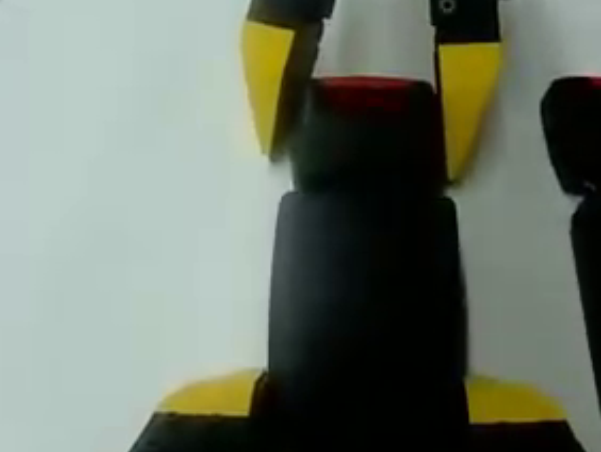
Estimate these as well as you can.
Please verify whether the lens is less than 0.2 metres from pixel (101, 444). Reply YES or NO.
YES
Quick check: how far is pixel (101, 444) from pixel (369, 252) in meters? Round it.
0.11 metres
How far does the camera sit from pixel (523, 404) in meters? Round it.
0.09 metres
